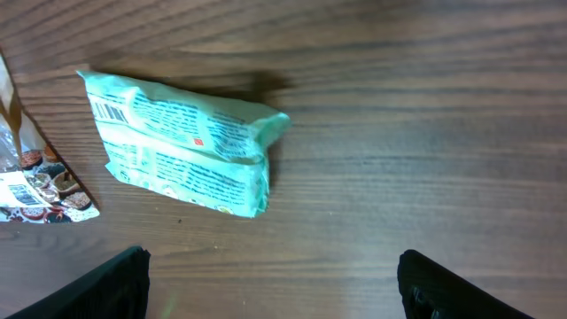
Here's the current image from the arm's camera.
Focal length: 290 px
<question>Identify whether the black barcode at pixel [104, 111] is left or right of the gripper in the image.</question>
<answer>To bring the tool in line with the black barcode at pixel [104, 111], nudge it left.</answer>
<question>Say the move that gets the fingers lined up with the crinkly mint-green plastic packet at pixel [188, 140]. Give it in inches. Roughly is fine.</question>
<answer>The alignment correction needed for the crinkly mint-green plastic packet at pixel [188, 140] in the end effector's frame is 2 in to the left and 1 in up.</answer>
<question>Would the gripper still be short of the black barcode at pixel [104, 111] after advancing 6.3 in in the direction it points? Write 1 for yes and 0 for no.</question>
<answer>0</answer>
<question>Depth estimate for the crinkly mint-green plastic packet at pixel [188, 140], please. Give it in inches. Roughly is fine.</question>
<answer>The depth of the crinkly mint-green plastic packet at pixel [188, 140] is 6 in.</answer>
